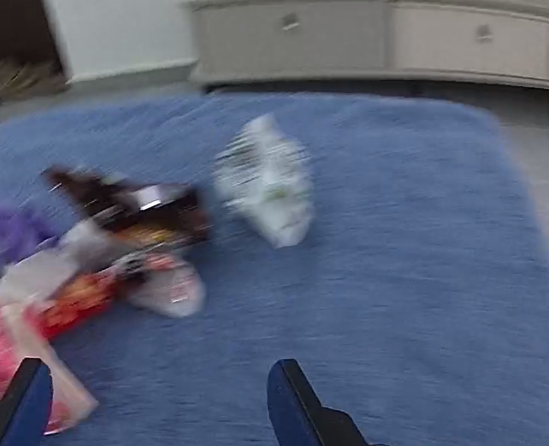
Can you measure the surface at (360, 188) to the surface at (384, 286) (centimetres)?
Roughly 9 centimeters.

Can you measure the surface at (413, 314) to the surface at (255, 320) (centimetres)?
Roughly 9 centimeters.

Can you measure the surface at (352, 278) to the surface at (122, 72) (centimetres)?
Roughly 172 centimeters.

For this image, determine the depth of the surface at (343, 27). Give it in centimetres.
Roughly 133 centimeters.

